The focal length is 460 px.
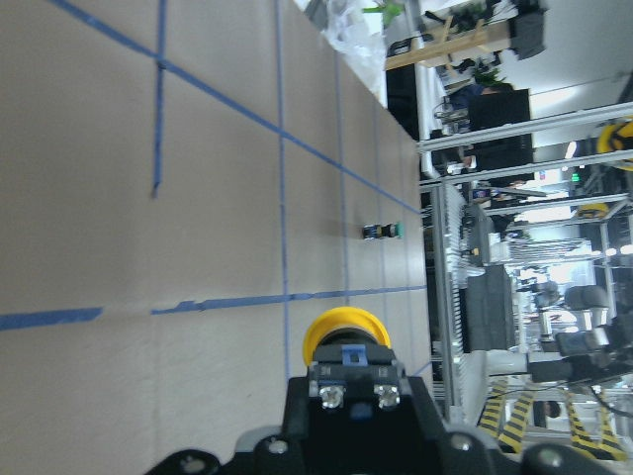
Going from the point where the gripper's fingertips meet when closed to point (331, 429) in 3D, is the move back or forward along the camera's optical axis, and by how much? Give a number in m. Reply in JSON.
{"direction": "back", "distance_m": 0.030}

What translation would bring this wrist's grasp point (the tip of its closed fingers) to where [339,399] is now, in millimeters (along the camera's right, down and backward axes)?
(-7, -12, 29)

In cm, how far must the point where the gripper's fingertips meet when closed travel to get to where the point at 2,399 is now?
25.9

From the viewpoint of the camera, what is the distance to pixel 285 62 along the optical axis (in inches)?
28.38

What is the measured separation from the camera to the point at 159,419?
16.32 inches

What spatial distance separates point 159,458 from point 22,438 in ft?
0.45

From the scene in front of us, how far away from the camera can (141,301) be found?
40.8 cm

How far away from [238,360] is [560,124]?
1285 millimetres

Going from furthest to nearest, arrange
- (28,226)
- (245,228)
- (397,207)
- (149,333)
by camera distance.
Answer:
(397,207), (245,228), (149,333), (28,226)

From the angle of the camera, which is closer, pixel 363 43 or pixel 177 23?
pixel 177 23

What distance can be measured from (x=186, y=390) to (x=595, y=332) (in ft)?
1.37

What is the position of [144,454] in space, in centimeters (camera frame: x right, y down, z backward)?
(-15.1, 18.6, -39.6)

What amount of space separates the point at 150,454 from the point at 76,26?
366 mm

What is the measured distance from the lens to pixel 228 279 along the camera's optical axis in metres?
0.53

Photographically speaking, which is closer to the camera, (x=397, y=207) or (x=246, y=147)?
(x=246, y=147)

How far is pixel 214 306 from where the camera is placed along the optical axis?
501 mm

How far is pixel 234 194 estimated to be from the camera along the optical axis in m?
0.56

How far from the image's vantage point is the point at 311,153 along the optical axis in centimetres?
77.5

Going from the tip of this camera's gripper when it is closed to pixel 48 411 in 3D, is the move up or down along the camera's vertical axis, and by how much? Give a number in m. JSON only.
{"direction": "down", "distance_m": 0.063}

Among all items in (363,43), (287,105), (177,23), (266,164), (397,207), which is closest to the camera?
(177,23)

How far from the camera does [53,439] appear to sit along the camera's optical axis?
1.058 feet

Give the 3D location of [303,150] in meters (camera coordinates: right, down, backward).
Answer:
(-0.026, -0.144, -0.747)

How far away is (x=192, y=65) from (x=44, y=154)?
0.22 metres

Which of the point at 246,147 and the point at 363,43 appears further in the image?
the point at 363,43

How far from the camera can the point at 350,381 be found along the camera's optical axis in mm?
136

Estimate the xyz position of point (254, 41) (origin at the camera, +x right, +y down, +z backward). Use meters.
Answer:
(-0.090, -0.276, -0.638)

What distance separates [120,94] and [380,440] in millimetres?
385
